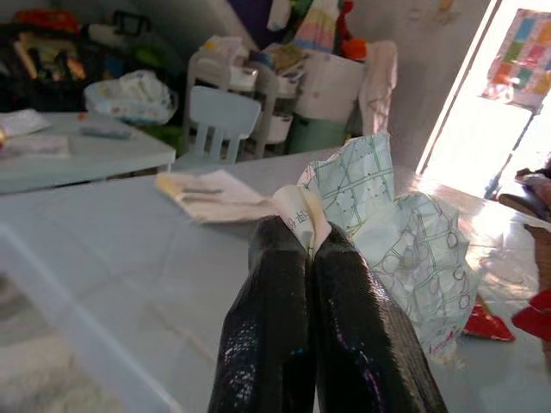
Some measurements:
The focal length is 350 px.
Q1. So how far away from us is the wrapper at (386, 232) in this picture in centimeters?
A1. 13cm

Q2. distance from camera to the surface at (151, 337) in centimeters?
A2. 20cm

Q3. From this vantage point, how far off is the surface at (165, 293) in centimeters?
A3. 24cm

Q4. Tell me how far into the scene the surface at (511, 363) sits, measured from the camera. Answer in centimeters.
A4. 26cm

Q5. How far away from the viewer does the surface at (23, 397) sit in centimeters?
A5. 83cm

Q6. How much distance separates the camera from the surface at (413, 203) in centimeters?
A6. 14cm

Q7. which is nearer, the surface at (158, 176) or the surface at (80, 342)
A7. the surface at (80, 342)

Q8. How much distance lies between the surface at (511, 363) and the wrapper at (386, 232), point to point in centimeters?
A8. 21cm

